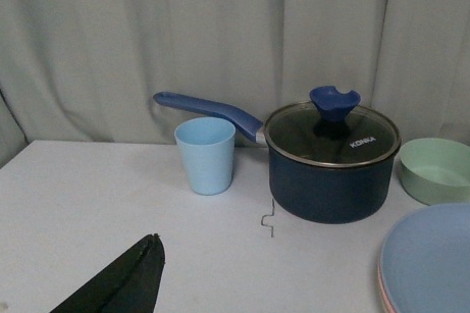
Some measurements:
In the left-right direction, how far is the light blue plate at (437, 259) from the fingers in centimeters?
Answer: 15.6 cm right
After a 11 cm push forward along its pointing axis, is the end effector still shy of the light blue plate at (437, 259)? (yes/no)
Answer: Yes
